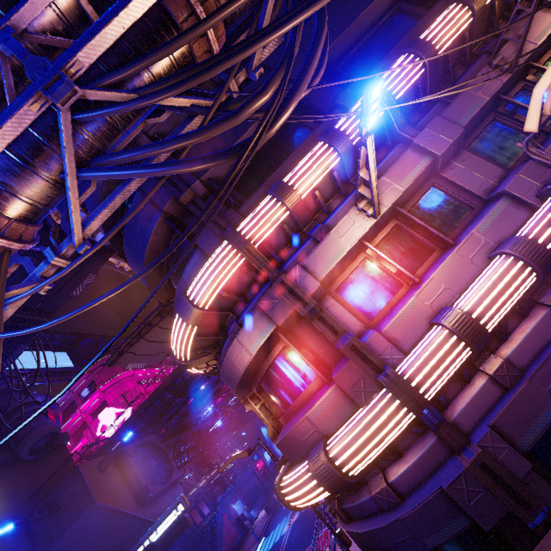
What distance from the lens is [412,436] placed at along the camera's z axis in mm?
5574

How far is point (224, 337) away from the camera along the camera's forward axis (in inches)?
303

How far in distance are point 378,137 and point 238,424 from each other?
4906 cm

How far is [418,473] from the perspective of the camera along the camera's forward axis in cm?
532

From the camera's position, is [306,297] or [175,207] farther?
[175,207]

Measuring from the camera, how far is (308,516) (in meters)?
20.9

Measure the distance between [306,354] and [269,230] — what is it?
120 inches

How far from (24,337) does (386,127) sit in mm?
15867

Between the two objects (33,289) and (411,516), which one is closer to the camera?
(33,289)

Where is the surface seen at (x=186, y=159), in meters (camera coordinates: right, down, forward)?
(-1.33, -1.73, 4.12)

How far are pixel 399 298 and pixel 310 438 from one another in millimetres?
3713

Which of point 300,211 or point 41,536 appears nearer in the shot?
point 300,211

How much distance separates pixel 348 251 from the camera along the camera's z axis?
21.2 ft

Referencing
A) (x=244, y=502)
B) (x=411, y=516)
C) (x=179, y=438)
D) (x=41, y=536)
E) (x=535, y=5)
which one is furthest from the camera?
(x=244, y=502)

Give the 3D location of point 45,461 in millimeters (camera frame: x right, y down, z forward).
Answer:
(-18456, 14937, 22078)

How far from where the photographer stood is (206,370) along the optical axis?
9.97 metres

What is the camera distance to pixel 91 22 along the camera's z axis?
566 cm

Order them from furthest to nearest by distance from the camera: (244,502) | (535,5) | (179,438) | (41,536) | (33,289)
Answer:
(244,502) → (179,438) → (41,536) → (535,5) → (33,289)

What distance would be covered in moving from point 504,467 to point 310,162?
702 centimetres

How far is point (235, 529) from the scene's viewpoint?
33.9m

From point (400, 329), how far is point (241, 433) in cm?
6922

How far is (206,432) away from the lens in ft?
115

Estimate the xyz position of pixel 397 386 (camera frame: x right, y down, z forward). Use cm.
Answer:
(219, 201, 496)
